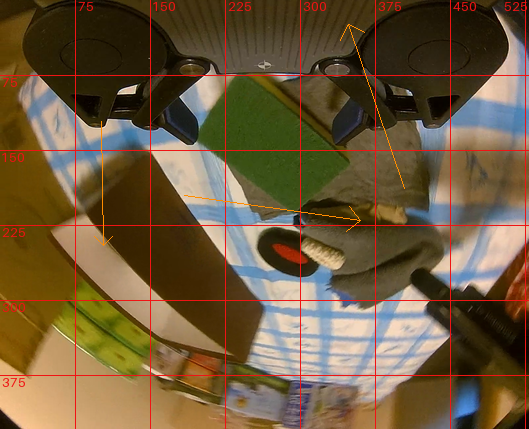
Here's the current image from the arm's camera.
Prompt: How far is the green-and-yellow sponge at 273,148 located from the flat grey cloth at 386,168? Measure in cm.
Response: 10.7 centimeters.

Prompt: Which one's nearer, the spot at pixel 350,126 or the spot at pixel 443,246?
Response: The spot at pixel 350,126.

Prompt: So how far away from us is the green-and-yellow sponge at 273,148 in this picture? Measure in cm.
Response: 18.7 centimeters.

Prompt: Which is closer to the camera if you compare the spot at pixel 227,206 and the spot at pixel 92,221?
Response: The spot at pixel 92,221.

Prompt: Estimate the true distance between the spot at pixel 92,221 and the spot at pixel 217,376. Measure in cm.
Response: 80.2 centimeters.

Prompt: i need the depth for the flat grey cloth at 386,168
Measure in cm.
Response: 20.7 centimeters.

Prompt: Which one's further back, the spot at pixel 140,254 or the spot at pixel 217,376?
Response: The spot at pixel 217,376.

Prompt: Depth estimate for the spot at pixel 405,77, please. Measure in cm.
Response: 5.4 centimeters.

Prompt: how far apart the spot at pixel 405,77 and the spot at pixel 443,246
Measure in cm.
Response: 28.0 centimeters.

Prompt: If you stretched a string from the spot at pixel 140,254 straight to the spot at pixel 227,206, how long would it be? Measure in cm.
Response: 11.9 centimeters.

